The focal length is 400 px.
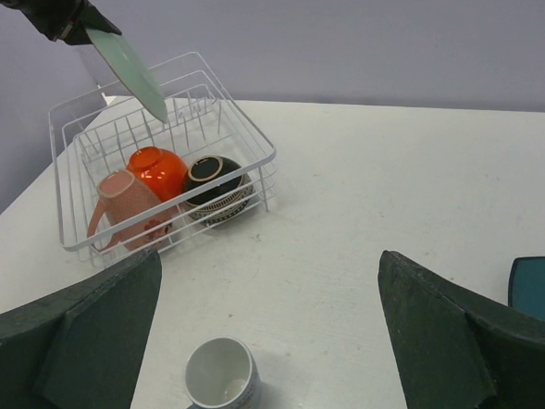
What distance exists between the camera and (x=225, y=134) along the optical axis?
790mm

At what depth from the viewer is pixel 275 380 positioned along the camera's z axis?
448 millimetres

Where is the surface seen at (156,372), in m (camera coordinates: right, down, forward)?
(-0.139, 0.202, 0.481)

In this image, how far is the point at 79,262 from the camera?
63.4 centimetres

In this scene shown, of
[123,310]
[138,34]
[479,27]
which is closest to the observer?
[123,310]

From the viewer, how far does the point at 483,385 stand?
2.91 inches

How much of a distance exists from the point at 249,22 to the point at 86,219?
45.4 cm

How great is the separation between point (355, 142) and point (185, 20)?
412mm

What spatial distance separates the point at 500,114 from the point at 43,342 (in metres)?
0.765

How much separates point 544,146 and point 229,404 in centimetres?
58.8

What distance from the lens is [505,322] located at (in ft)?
0.259

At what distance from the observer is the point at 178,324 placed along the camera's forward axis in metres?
0.523

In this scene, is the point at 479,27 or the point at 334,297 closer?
the point at 334,297

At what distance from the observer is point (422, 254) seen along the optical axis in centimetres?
52.3

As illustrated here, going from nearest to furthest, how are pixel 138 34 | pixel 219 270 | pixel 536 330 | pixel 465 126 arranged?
pixel 536 330
pixel 219 270
pixel 465 126
pixel 138 34

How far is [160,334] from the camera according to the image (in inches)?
20.33

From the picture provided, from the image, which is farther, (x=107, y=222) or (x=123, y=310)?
(x=107, y=222)

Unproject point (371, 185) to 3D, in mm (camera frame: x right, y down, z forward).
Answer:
(154, -29, 625)

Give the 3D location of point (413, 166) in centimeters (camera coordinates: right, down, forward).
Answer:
(22.4, -6.1, 63.7)

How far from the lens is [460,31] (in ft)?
2.067

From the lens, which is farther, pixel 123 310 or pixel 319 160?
pixel 319 160

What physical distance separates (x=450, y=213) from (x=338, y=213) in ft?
0.512

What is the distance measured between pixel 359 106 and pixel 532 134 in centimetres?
29.5
